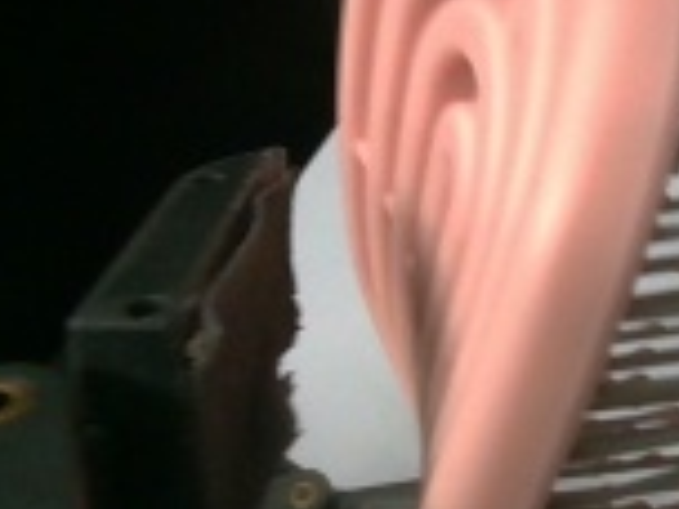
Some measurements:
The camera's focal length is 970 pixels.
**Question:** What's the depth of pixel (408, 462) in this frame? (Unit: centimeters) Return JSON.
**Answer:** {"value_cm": 32}

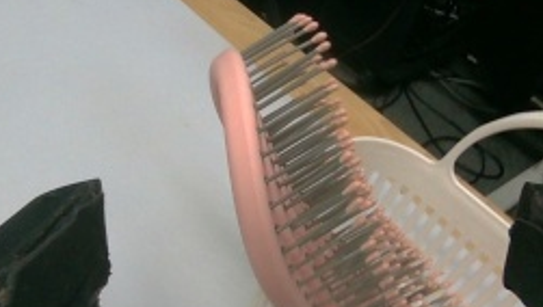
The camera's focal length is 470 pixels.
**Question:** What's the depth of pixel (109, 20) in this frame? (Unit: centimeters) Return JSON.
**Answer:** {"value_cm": 43}

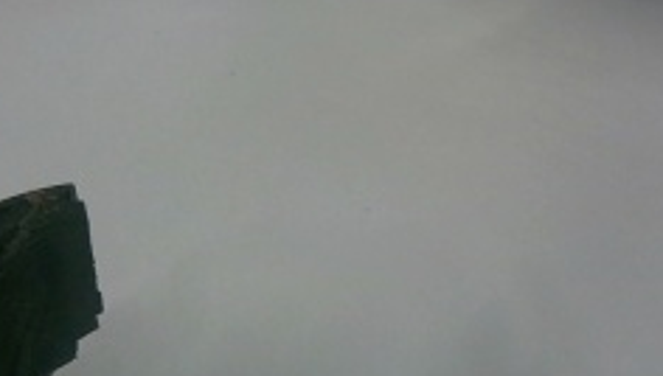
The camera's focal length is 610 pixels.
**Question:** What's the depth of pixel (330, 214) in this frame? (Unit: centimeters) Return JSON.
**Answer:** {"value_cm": 19}

